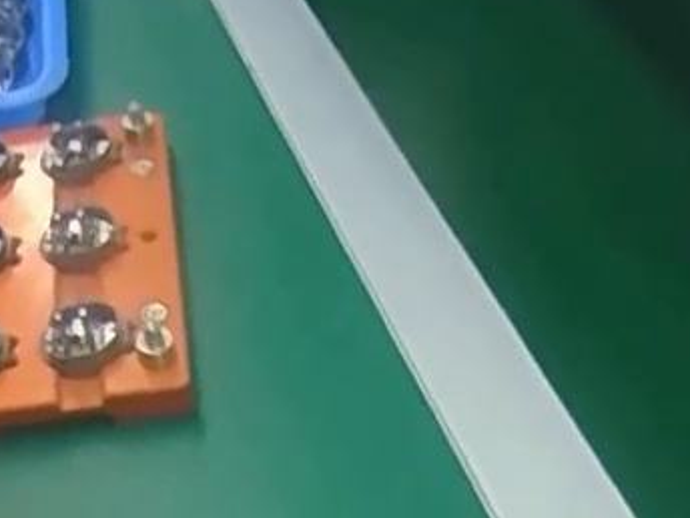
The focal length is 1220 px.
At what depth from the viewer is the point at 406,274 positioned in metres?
0.486

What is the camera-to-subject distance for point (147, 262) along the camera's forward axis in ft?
1.452

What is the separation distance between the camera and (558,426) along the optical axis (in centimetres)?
40.5

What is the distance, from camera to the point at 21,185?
18.67 inches

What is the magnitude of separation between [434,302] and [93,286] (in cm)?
13.0

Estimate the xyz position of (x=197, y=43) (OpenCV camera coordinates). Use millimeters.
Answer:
(-72, -104, 598)

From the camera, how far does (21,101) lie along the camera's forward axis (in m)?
0.505

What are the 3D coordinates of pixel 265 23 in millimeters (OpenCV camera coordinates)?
(-39, -115, 606)

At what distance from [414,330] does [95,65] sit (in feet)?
0.797

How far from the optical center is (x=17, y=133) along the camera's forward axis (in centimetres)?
47.9

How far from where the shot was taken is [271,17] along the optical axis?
603 mm

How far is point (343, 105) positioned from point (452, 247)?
4.34 inches

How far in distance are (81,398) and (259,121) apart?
0.588 feet

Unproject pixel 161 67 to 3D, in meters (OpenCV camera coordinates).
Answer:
(-0.090, -0.093, 0.598)

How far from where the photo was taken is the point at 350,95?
55.2 cm

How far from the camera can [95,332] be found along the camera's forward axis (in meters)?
0.409

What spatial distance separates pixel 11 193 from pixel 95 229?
0.045 meters
